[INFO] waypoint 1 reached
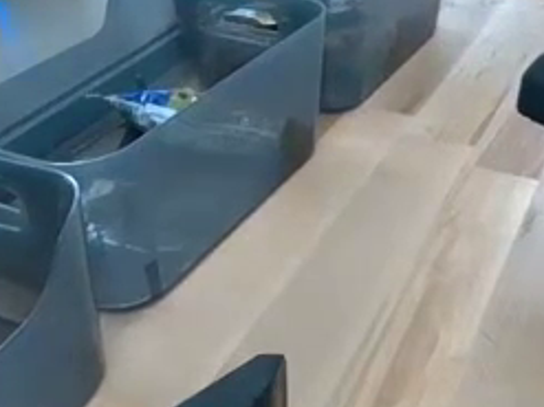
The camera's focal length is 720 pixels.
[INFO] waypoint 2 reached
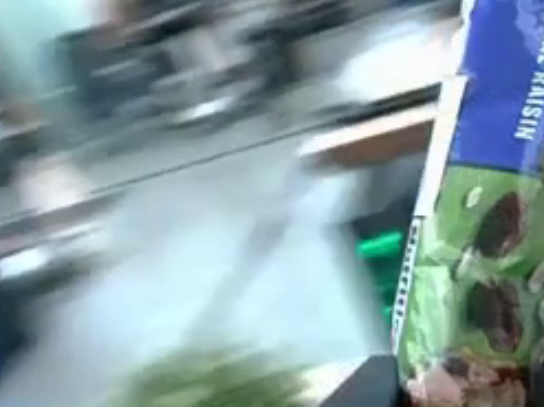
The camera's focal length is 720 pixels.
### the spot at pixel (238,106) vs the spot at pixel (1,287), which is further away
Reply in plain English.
The more distant is the spot at pixel (238,106).

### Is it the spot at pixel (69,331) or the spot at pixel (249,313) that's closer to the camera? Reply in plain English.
Should be the spot at pixel (249,313).

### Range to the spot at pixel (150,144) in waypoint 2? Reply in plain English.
It's about 5380 millimeters away.

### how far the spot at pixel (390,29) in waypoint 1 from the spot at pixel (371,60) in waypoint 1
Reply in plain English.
Estimated: 35 millimeters.

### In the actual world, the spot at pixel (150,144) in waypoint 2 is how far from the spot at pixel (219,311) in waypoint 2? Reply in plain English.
The distance is about 2379 millimeters.

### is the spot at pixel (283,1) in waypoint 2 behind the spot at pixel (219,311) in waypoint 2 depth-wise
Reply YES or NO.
YES

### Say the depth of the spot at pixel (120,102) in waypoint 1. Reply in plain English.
Looks like 451 millimeters.

